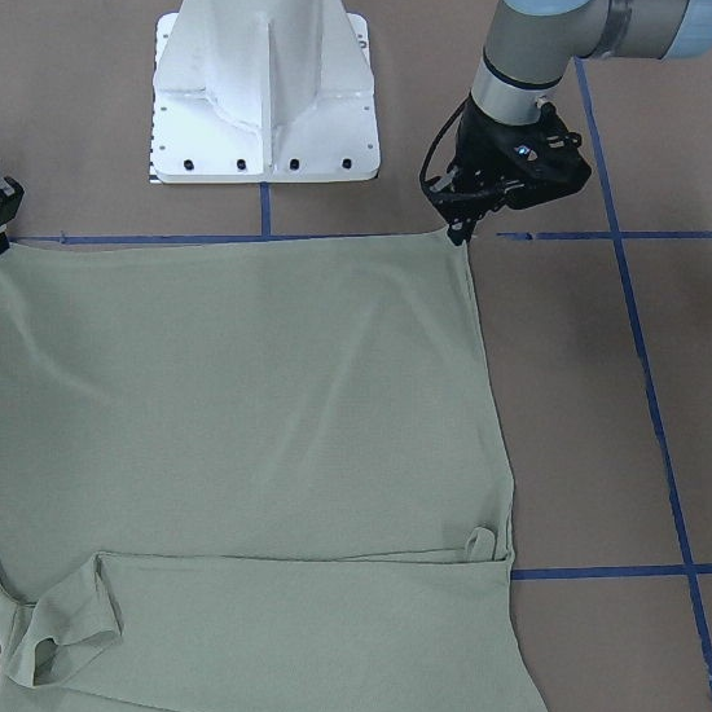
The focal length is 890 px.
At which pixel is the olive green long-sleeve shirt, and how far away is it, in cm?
(242, 545), 84.2 cm
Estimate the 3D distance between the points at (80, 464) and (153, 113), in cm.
46.1
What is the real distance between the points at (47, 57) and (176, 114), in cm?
19.3
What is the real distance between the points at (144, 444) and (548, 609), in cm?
42.1
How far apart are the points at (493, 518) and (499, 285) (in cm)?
27.8
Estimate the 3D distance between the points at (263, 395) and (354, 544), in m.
0.18
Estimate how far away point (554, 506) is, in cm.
87.9
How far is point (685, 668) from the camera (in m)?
0.82
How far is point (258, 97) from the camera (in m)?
0.98
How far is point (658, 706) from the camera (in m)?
0.80
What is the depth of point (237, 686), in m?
0.79
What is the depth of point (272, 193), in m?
1.02
